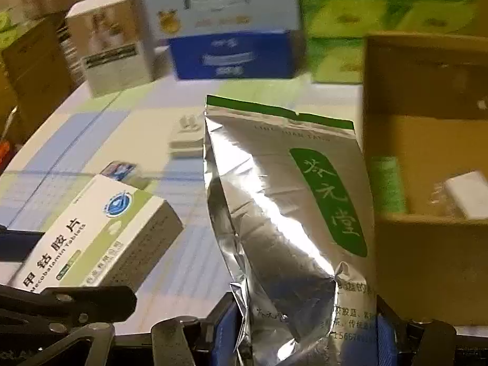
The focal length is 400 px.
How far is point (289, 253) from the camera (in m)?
0.120
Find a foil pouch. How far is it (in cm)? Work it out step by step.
Position in the image: (290, 206)
Edge pixels: (224, 257), (371, 248)
Size in the image = √((371 − 224)² + (257 − 248)²) = 147 px
Actual size ≈ 4.9 cm
Depth = focal length × actual size / size in the image = 400 × 4.9 / 147 = 13.3 cm
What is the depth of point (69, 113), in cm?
65.6
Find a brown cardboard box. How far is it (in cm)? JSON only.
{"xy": [450, 104], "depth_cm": 51.2}
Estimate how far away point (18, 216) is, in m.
0.460
